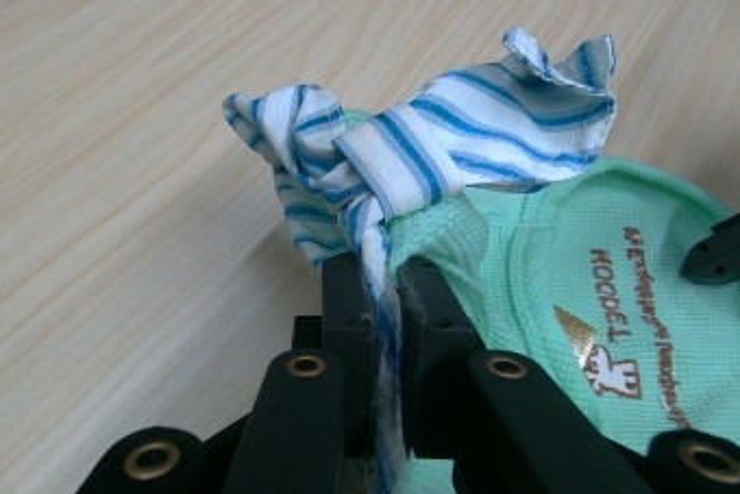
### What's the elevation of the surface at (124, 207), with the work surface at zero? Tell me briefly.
Relative to the work surface, the height of the surface at (124, 207) is 0 mm.

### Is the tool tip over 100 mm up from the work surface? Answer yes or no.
no

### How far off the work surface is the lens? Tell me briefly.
The camera is 184 mm above the work surface.

